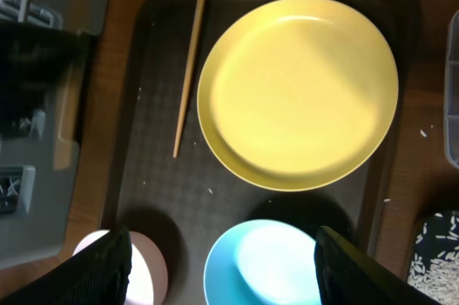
Q: Moving forward 10 cm along where it's aimed, does the hand stay short of the yellow plate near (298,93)? (Y/N)
A: Y
Q: Estimate the left/right move needed to align the gripper with the light blue bowl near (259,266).
A: right 4.0 cm
Q: By how much, and which way, is the yellow plate off to the side of the gripper?
A: right 7.6 cm
Q: How far do you have to raise or lower the gripper, in its own frame, to point straight at the light blue bowl?
A: down 15.5 cm
Q: Would the gripper still be short of the light blue bowl after advancing 8 cm in the direction it points? (Y/N)
A: Y
